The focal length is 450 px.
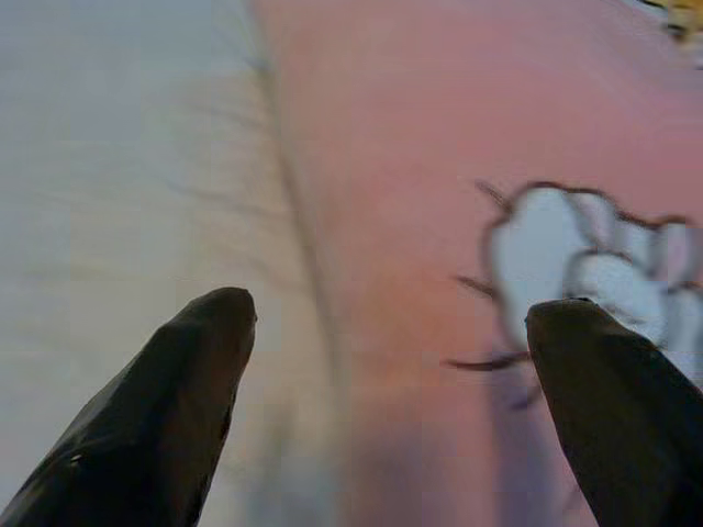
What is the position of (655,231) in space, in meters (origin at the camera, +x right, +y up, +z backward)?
(0.109, 0.013, -0.163)

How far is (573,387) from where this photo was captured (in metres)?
0.083

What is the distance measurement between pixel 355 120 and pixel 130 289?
180 mm

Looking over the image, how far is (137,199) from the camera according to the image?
0.315m

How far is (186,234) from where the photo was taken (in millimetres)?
302

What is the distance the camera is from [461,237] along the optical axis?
0.168 m

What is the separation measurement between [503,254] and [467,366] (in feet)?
0.133

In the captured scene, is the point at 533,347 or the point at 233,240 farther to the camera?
the point at 233,240

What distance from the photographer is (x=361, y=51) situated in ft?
0.684

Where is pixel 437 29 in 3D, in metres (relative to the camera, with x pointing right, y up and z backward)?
(0.038, 0.108, -0.205)

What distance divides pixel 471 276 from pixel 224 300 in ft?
0.314

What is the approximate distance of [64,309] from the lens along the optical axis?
273mm

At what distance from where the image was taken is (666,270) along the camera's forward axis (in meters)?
0.154

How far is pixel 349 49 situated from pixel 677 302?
0.170 m

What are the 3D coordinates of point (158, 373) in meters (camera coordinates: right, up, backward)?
(-0.029, -0.016, -0.067)

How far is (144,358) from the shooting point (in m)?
0.070

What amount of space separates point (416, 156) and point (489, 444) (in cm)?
11.2

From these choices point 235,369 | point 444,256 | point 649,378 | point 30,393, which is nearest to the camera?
point 649,378

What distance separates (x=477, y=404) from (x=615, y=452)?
6.8 centimetres

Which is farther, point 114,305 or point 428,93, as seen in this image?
point 114,305

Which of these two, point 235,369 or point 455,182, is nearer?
point 235,369

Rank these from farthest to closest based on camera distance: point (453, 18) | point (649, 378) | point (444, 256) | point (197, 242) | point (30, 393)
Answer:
point (197, 242) → point (30, 393) → point (453, 18) → point (444, 256) → point (649, 378)

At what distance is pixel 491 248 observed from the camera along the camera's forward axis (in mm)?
158
